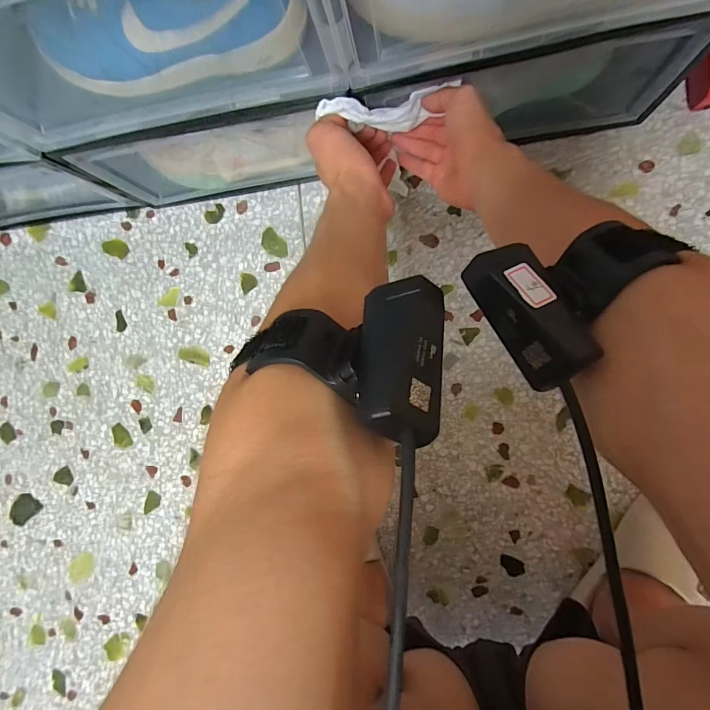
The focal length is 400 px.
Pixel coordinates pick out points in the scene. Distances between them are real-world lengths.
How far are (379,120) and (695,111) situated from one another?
40.0 cm

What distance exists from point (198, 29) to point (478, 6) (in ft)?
0.759

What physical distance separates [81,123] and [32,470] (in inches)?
21.75

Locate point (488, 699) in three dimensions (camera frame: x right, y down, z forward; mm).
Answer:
(113, 293, 341)

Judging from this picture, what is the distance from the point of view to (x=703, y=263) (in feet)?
0.582

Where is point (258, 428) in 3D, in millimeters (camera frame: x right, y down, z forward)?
(-40, 30, 165)

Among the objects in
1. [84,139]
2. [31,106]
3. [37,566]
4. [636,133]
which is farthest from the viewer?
[37,566]

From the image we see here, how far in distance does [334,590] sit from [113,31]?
469mm

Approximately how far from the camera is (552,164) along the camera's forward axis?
0.507 meters

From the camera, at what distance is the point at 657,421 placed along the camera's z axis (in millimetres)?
156

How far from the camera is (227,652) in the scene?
0.112 meters

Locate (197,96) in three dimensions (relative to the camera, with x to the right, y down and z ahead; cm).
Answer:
(-15.2, -25.1, 38.8)

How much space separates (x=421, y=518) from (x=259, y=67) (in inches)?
21.60

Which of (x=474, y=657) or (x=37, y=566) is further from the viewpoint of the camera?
(x=37, y=566)

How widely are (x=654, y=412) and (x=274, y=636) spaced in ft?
0.517

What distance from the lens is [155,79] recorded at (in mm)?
378

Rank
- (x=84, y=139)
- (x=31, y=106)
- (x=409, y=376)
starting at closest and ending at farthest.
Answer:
(x=409, y=376) < (x=31, y=106) < (x=84, y=139)

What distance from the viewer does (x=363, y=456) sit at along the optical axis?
6.52 inches

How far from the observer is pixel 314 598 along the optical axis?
0.123 metres

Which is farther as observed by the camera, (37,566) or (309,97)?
(37,566)

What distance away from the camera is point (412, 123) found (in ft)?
1.325

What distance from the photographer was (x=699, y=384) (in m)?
0.148

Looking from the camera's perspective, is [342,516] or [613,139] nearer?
[342,516]
